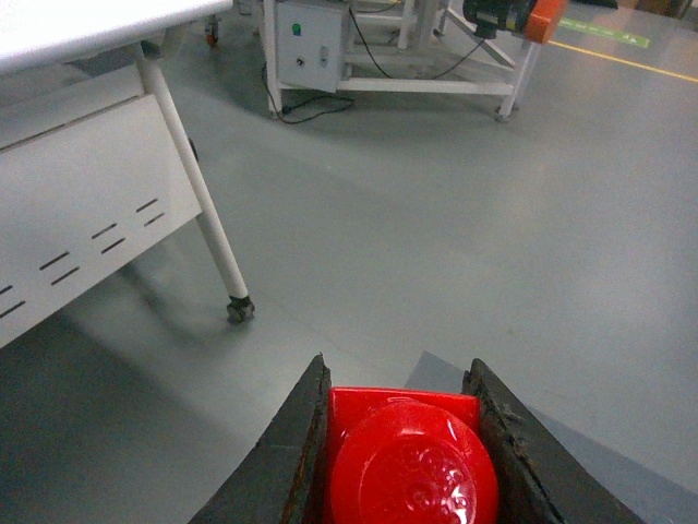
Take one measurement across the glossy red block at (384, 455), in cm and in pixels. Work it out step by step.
Real span ≈ 2.9 cm
Edges: (327, 455), (489, 455)
Apparent span = 489 - 327 = 162 px
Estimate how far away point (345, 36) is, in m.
1.730
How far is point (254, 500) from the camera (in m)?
0.061
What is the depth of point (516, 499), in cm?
7.4
